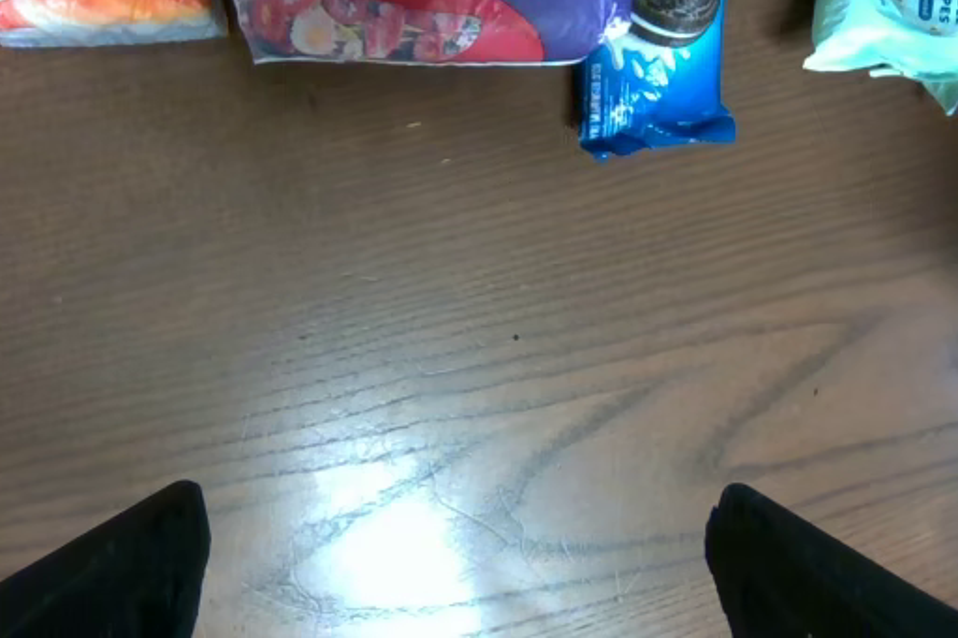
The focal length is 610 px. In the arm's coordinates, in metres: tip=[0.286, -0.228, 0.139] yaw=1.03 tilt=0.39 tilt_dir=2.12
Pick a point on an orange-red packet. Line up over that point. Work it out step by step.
Orange-red packet: at (36, 4)
Where the gripper would land: (382, 345)
Offset right in the picture ≈ -0.105 m
Offset up in the picture ≈ 0.111 m
Picture right, in the arm's axes = (cos(yaw), sin(yaw)) = (cos(1.03), sin(1.03)) = (0.515, 0.857)
Picture up, in the arm's axes = (-sin(yaw), cos(yaw)) = (-0.857, 0.515)
Move = offset right × picture right + offset up × picture up = -0.105 × (0.515, 0.857) + 0.111 × (-0.857, 0.515) = (-0.149, -0.033) m
Target = tip + move = (0.286, -0.228) + (-0.149, -0.033) = (0.137, -0.261) m
Length of the move = √((-0.149)² + (-0.033)²) = 0.153 m
Lined up to begin with (within 0.02 m)? 0.153 ≥ 0.02, so no
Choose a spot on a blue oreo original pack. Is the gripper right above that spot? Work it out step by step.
Blue oreo original pack: at (652, 85)
Where the gripper would land: (382, 345)
Offset right in the picture ≈ 0.094 m
Offset up in the picture ≈ 0.098 m
Picture right, in the arm's axes = (cos(yaw), sin(yaw)) = (cos(1.03), sin(1.03)) = (0.515, 0.857)
Picture up, in the arm's axes = (-sin(yaw), cos(yaw)) = (-0.857, 0.515)
Move = offset right × picture right + offset up × picture up = 0.094 × (0.515, 0.857) + 0.098 × (-0.857, 0.515) = (-0.036, 0.131) m
Target = tip + move = (0.286, -0.228) + (-0.036, 0.131) = (0.250, -0.097) m
Length of the move = √((-0.036)² + 0.131²) = 0.136 m
Lined up (within 0.02 m)? 0.136 ≥ 0.02, so no
